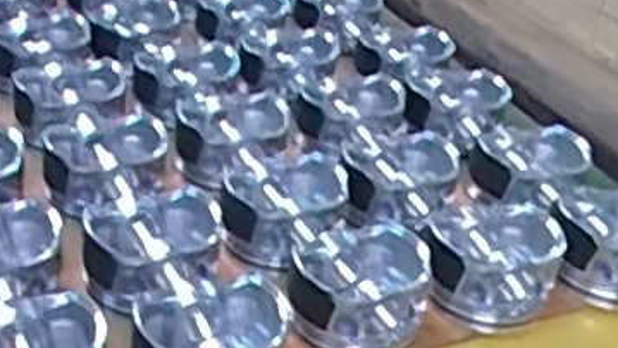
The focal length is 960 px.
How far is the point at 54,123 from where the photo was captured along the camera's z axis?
65.0 centimetres

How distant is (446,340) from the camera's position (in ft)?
1.930

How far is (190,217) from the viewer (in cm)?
59.6

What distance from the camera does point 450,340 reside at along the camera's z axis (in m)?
0.590

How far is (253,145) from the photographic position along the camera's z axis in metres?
0.657

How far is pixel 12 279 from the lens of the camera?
52.2 centimetres

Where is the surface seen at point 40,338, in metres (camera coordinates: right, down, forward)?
(-0.138, 0.085, 0.491)

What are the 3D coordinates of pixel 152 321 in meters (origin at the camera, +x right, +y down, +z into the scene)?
(-0.084, 0.079, 0.516)

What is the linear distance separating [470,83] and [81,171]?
0.331 metres

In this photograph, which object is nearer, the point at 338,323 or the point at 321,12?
the point at 338,323

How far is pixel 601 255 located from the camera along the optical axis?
623 millimetres

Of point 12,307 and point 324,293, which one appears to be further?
point 324,293

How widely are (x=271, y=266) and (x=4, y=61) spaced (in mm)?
283

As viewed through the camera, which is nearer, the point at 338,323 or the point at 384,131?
the point at 338,323

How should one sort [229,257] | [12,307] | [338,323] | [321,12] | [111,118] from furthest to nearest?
1. [321,12]
2. [111,118]
3. [229,257]
4. [338,323]
5. [12,307]

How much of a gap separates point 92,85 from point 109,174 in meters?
0.113

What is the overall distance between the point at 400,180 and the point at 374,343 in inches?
5.24

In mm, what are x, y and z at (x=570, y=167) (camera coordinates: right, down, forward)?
(183, -5, 693)

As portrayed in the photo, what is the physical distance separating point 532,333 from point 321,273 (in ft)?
0.477

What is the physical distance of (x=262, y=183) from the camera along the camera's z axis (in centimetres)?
63.6

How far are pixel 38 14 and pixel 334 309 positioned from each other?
383 mm

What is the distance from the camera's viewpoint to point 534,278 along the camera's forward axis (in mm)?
598

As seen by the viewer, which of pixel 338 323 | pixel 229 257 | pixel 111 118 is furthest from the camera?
pixel 111 118
